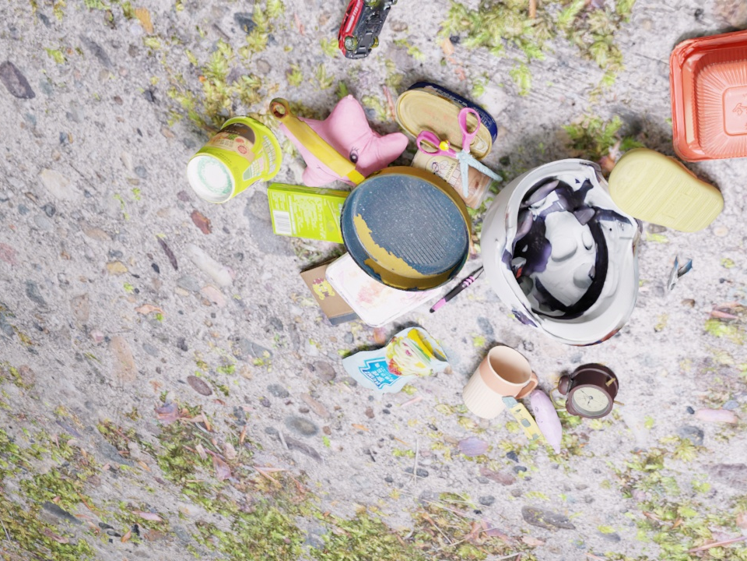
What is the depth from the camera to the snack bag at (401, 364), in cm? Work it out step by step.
Edge pixels: (357, 382), (438, 342)
Real size across the view ≈ 16.5 cm
Size in pixels = √((438 − 357)² + (382 − 342)²) = 90 px
Focal length ≈ 710 px
Distance = focal length × real size ÷ size in pixels = 710 × 16.5 ÷ 90 = 130.2 cm
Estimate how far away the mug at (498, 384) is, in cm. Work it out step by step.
Edge pixels: (524, 356), (469, 411)
Real size across the view ≈ 13.4 cm
Size in pixels = √((524 − 469)² + (411 − 356)²) = 78 px
Distance = focal length × real size ÷ size in pixels = 710 × 13.4 ÷ 78 = 122.0 cm
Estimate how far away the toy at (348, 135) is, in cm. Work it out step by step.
Edge pixels: (270, 104), (408, 142)
Real size across the view ≈ 21.2 cm
Size in pixels = √((408 − 270)² + (142 − 104)²) = 143 px
Distance = focal length × real size ÷ size in pixels = 710 × 21.2 ÷ 143 = 105.3 cm
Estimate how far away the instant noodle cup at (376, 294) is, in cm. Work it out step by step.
Edge pixels: (328, 264), (430, 300)
Real size across the view ≈ 17.7 cm
Size in pixels = √((430 − 328)² + (300 − 264)²) = 108 px
Distance = focal length × real size ÷ size in pixels = 710 × 17.7 ÷ 108 = 116.4 cm
